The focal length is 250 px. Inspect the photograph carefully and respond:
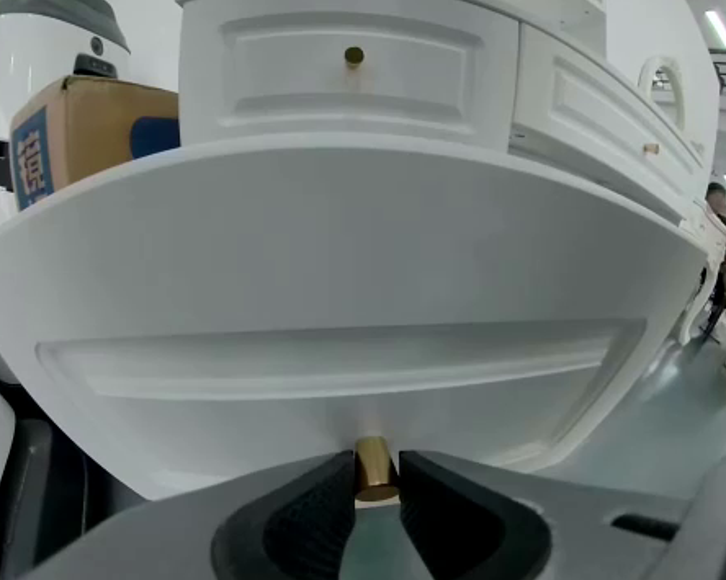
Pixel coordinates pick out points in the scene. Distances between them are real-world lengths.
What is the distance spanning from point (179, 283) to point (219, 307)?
0.050 ft

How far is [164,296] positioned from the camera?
69 millimetres

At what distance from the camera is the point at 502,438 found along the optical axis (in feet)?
0.383

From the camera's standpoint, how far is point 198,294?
7.1cm

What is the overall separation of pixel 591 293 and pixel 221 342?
16.2 centimetres

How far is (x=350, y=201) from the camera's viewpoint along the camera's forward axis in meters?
0.068

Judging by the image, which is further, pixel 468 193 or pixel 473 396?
pixel 473 396

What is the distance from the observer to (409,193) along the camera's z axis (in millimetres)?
69

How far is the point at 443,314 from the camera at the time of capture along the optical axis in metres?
0.086

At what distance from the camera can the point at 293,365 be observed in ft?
0.299

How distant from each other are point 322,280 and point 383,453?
0.080 m

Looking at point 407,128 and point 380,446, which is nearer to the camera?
point 380,446

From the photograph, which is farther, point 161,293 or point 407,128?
point 407,128

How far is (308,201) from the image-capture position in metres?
0.067

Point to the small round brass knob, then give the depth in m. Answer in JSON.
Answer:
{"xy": [375, 466], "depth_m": 0.088}

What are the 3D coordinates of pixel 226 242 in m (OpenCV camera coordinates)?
(-0.039, -0.015, 0.067)

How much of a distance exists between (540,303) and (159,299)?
0.143 metres

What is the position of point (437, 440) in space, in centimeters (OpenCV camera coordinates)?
(3.9, 7.7, 10.8)
